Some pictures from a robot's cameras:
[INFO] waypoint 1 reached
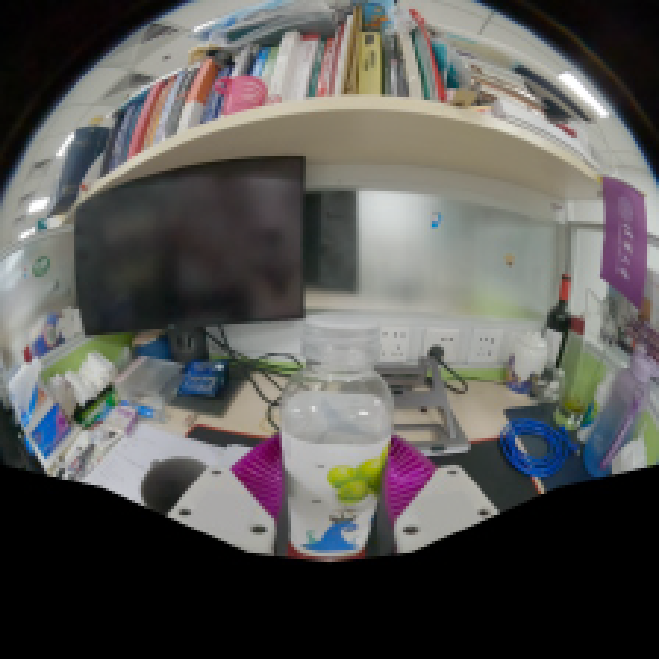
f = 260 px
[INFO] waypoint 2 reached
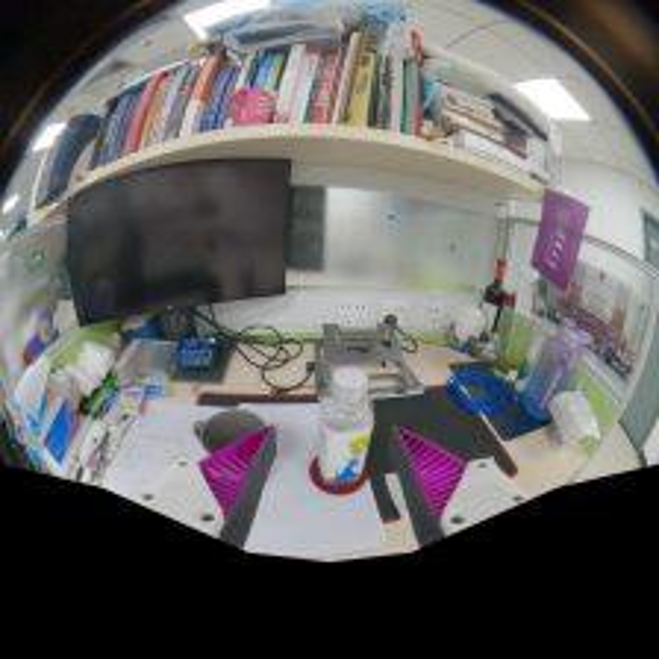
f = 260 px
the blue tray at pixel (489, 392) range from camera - 51.8 cm.
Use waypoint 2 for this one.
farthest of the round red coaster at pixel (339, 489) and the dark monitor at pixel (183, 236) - The dark monitor.
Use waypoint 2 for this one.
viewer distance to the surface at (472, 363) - 63.5 cm.
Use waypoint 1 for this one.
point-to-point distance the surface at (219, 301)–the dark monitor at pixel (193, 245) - 12.1 cm.
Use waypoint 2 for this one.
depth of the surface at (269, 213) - 50.0 cm.
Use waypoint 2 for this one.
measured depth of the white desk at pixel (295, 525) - 25.7 cm.
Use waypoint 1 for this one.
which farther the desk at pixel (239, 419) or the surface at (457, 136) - The desk at pixel (239, 419).
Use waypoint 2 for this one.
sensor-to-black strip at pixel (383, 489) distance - 31.5 cm.
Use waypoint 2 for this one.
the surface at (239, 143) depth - 31.3 cm.
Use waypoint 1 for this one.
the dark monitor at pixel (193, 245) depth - 41.1 cm.
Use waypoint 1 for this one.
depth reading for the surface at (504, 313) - 51.0 cm.
